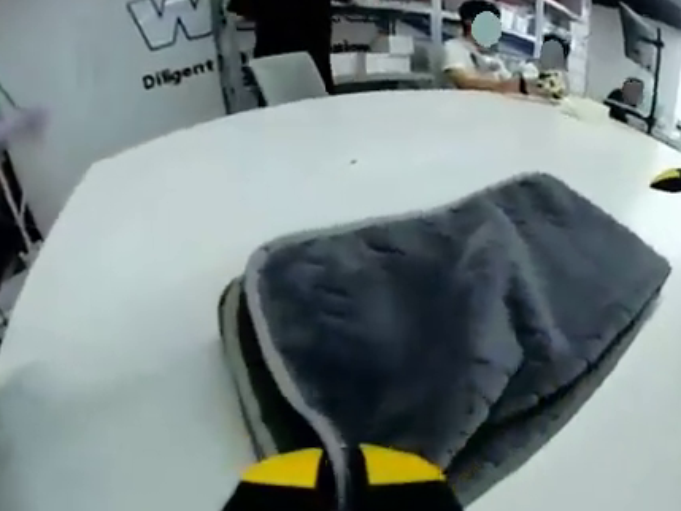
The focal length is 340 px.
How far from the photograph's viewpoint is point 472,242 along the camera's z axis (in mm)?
216

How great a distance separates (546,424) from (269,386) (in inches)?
5.66

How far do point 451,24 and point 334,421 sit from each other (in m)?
3.534

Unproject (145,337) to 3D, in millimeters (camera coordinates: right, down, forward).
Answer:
(-148, 57, 215)

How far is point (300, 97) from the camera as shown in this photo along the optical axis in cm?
141.1

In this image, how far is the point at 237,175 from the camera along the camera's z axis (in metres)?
0.444

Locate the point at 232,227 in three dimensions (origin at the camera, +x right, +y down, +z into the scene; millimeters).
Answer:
(-110, -30, 327)

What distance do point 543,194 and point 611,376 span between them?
179 millimetres

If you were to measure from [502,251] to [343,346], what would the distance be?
12.9cm

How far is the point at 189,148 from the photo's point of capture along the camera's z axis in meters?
0.614

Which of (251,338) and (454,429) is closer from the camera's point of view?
(454,429)

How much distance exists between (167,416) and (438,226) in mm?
221

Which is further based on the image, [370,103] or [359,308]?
[370,103]

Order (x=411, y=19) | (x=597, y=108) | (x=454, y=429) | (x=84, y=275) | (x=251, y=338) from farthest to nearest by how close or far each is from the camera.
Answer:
(x=411, y=19) > (x=597, y=108) > (x=84, y=275) > (x=251, y=338) > (x=454, y=429)

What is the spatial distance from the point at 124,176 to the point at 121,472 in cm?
57.8

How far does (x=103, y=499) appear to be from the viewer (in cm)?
11.3

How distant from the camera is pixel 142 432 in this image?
0.153 meters

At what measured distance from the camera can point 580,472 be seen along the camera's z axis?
0.374 feet

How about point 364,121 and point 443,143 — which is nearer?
point 443,143

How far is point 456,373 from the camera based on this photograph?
0.140m

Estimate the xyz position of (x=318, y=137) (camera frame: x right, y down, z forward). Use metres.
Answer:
(-0.040, -0.210, 0.564)

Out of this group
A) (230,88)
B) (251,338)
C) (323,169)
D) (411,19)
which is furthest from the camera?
(411,19)

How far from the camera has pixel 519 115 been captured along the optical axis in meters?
0.790
